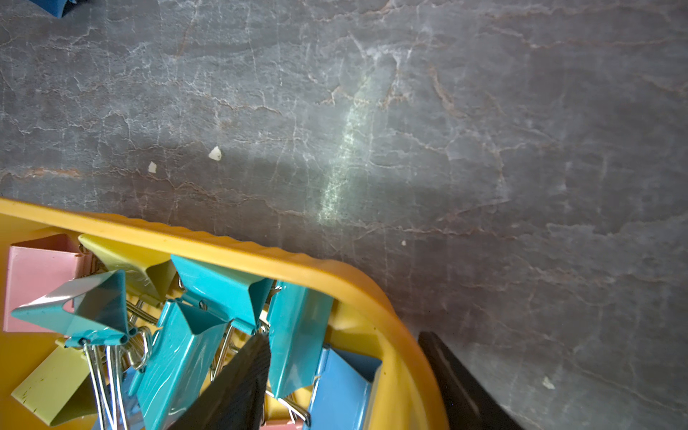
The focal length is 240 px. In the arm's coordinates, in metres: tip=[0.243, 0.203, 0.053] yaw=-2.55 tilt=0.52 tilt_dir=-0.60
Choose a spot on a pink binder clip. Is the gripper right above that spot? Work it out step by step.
Pink binder clip: pixel (58, 263)
Where the gripper would land: (353, 317)
Offset right in the picture: about -0.167 m
Offset up in the picture: about 0.023 m
Picture right, in the arm's axes = (cos(yaw), sin(yaw)) = (cos(-2.55), sin(-2.55)) = (-0.830, -0.558)
Picture up, in the arm's axes = (-sin(yaw), cos(yaw)) = (0.558, -0.830)
Move = offset right * picture right + offset up * picture up = -0.167 * (-0.830, -0.558) + 0.023 * (0.558, -0.830) = (0.151, 0.074) m
New position = tip + move = (0.243, 0.203) + (0.151, 0.074) = (0.394, 0.277) m
Distance to move = sqrt(0.151^2 + 0.074^2) = 0.168 m
Lined up (within 0.02 m)? 0.168 >= 0.02, so no
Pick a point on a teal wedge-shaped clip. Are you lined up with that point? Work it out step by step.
Teal wedge-shaped clip: pixel (96, 321)
Where the gripper would land: (353, 317)
Offset right in the picture: about -0.118 m
Offset up in the picture: about 0.001 m
Picture right, in the arm's axes = (cos(yaw), sin(yaw)) = (cos(-2.55), sin(-2.55)) = (-0.830, -0.558)
Picture up, in the arm's axes = (-sin(yaw), cos(yaw)) = (0.558, -0.830)
Move = offset right * picture right + offset up * picture up = -0.118 * (-0.830, -0.558) + 0.001 * (0.558, -0.830) = (0.098, 0.065) m
New position = tip + move = (0.243, 0.203) + (0.098, 0.065) = (0.341, 0.268) m
Distance to move = sqrt(0.098^2 + 0.065^2) = 0.118 m
Lined up (within 0.02 m)? 0.118 >= 0.02, so no
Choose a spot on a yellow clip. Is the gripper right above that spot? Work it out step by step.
Yellow clip: pixel (147, 264)
Where the gripper would land: (353, 317)
Offset right in the picture: about -0.111 m
Offset up in the picture: about 0.024 m
Picture right, in the arm's axes = (cos(yaw), sin(yaw)) = (cos(-2.55), sin(-2.55)) = (-0.830, -0.558)
Picture up, in the arm's axes = (-sin(yaw), cos(yaw)) = (0.558, -0.830)
Move = offset right * picture right + offset up * picture up = -0.111 * (-0.830, -0.558) + 0.024 * (0.558, -0.830) = (0.106, 0.042) m
New position = tip + move = (0.243, 0.203) + (0.106, 0.042) = (0.349, 0.245) m
Distance to move = sqrt(0.106^2 + 0.042^2) = 0.114 m
Lined up (within 0.02 m)? 0.114 >= 0.02, so no
